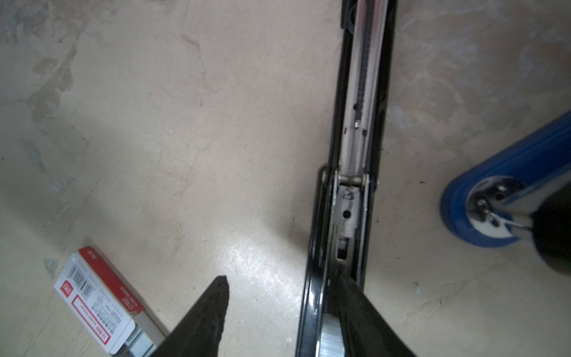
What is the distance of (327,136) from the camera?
123 millimetres

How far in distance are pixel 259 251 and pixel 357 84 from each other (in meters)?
0.110

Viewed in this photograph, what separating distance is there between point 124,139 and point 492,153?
0.786ft

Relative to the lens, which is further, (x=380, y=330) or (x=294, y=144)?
(x=294, y=144)

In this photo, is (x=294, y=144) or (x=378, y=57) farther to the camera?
(x=294, y=144)

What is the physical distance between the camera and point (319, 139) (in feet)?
0.407

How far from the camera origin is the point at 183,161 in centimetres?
14.6

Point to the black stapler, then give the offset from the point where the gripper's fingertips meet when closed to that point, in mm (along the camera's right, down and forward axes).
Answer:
(361, 123), offset (39, -74, 2)

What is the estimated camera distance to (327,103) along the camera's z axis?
122mm

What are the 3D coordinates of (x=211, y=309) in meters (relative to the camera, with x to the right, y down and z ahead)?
(-0.026, 0.047, 0.075)

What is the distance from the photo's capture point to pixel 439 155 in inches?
4.34

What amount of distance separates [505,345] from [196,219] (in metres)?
0.194

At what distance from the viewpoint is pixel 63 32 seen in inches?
6.55

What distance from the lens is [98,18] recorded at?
0.158m

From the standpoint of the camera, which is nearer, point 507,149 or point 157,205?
point 507,149

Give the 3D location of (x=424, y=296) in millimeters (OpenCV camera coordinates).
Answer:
(81, 64, 115)

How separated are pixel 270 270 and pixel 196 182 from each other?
0.077 meters

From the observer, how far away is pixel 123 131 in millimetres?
156
